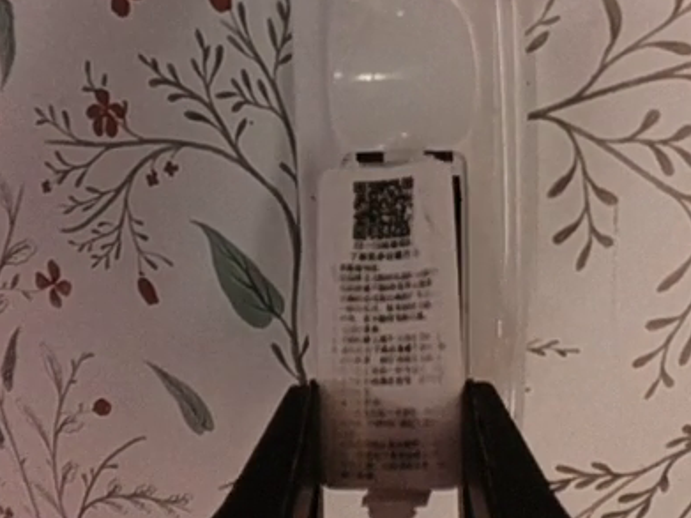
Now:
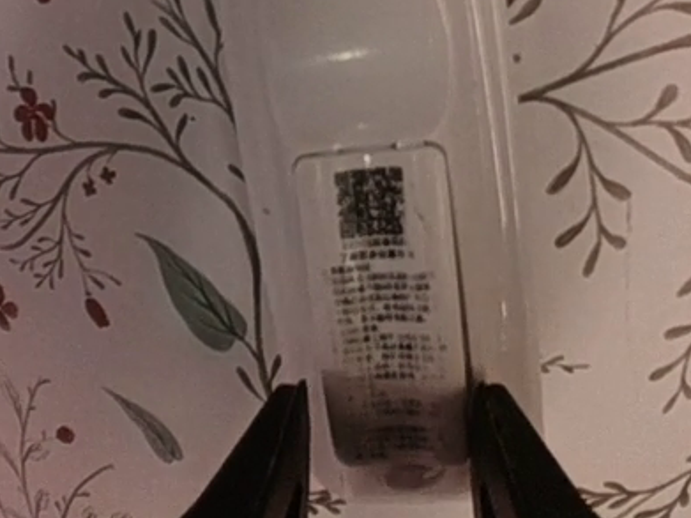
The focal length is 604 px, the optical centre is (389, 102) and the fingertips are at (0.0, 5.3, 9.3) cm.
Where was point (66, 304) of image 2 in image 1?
[119, 283]
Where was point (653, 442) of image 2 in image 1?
[635, 427]
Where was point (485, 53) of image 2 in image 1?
[504, 79]
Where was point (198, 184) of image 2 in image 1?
[252, 179]
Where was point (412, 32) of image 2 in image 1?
[444, 57]
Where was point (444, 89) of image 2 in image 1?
[470, 107]
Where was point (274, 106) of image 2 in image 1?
[330, 111]
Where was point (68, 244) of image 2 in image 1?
[127, 229]
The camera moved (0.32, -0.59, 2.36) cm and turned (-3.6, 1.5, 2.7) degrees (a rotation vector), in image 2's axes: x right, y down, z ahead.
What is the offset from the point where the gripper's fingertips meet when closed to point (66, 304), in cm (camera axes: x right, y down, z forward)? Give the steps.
In image 1: (119, 283)
Lens distortion: too large to triangulate
Estimated depth ≈ 13.1 cm
Right of the camera ≈ -8.1 cm
Down from the camera ≈ 5.1 cm
From the fingertips = (right, down, depth) − fingertips = (-8.1, 5.1, 13.1) − (0.0, 5.3, 9.3) = (-8.1, -0.2, 3.8) cm
Is that point where the fingertips would close? no
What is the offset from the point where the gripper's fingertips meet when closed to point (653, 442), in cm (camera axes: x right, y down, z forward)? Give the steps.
In image 1: (635, 427)
Lens distortion: too large to triangulate
Estimated depth ≈ 11.4 cm
Right of the camera ≈ 6.0 cm
Down from the camera ≈ 7.8 cm
From the fingertips = (right, down, depth) − fingertips = (6.0, 7.8, 11.4) − (0.0, 5.3, 9.3) = (6.0, 2.5, 2.1) cm
Is that point where the fingertips would close? no
